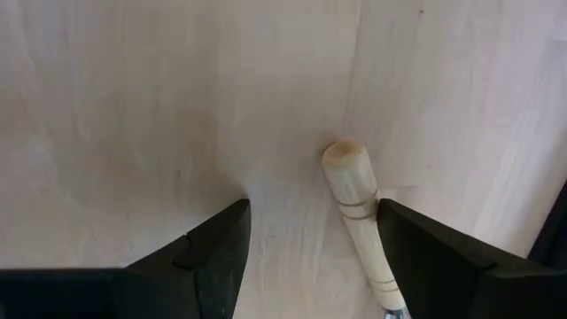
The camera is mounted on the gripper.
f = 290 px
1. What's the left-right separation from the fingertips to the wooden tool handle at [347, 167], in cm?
1.2 cm right.
